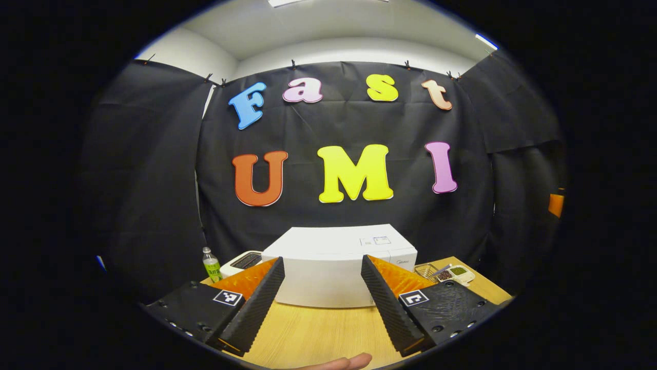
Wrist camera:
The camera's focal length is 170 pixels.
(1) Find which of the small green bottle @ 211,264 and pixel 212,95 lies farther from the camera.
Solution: pixel 212,95
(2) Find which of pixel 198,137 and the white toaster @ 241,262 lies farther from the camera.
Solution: pixel 198,137
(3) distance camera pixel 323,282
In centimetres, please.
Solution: roughly 33.4 centimetres
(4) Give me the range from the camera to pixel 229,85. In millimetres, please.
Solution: roughly 742 millimetres
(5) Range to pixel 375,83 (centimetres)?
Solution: roughly 73.6 centimetres
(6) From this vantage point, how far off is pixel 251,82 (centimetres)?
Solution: roughly 75.1 centimetres
